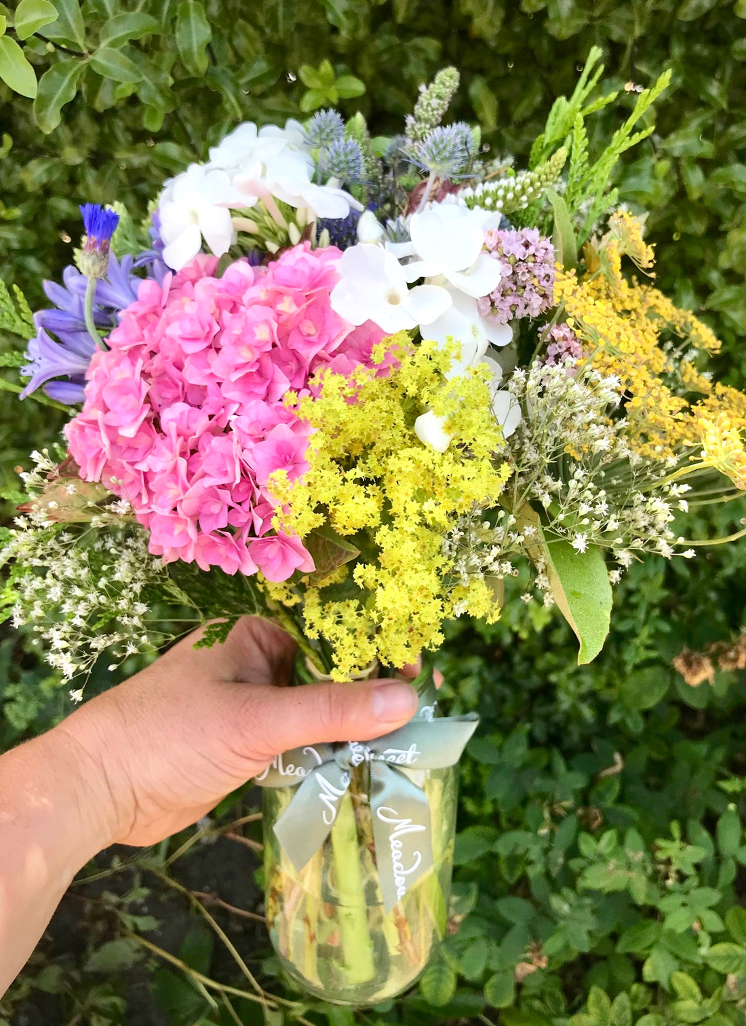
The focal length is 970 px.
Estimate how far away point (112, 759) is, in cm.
42.1
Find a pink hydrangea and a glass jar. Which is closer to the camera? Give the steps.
Pink hydrangea: at (214, 403), depth ~ 31.1 cm
Glass jar: at (350, 898), depth ~ 43.2 cm
Comparison: 31.1 < 43.2
Answer: pink hydrangea
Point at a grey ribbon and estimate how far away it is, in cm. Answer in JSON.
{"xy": [384, 794], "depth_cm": 41.6}
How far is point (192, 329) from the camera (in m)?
0.308
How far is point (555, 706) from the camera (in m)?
0.614
